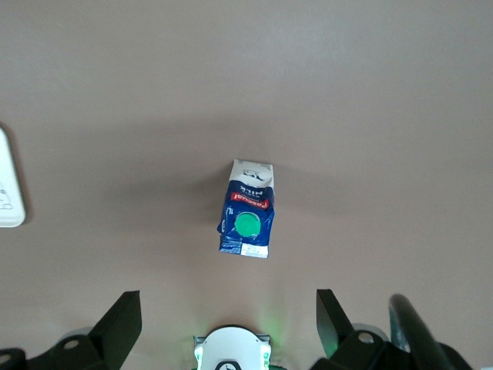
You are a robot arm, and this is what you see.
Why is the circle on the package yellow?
The circle on the package is green, not yellow.

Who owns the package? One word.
Unknown

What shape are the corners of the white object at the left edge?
Rounded

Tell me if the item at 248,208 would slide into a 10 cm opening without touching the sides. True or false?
true

